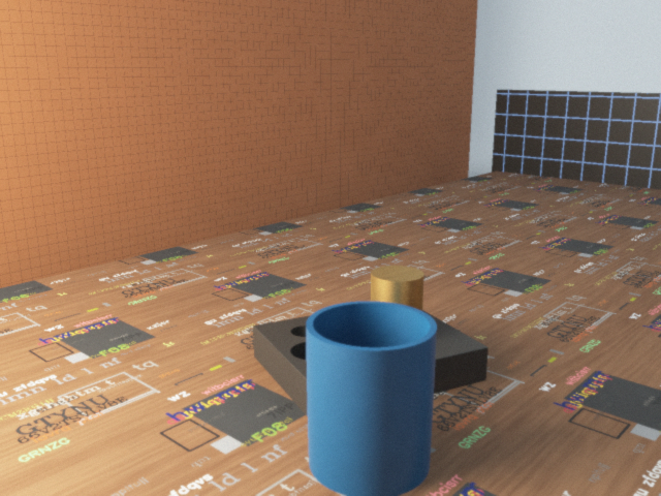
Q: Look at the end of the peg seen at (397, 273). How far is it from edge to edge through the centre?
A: roughly 41 mm
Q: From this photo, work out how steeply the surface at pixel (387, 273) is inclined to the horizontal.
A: roughly 0 deg
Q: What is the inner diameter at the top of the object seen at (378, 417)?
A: roughly 68 mm
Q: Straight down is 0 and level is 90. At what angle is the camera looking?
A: roughly 74 deg
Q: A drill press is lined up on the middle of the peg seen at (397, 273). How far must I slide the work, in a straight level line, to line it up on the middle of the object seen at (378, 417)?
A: roughly 136 mm
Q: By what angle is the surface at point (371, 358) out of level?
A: roughly 90 deg
